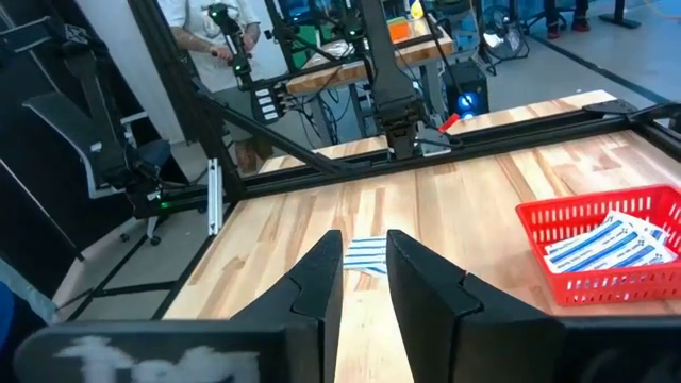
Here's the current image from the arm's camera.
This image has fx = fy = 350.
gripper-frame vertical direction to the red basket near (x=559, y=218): down
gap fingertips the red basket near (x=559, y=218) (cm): 37.4
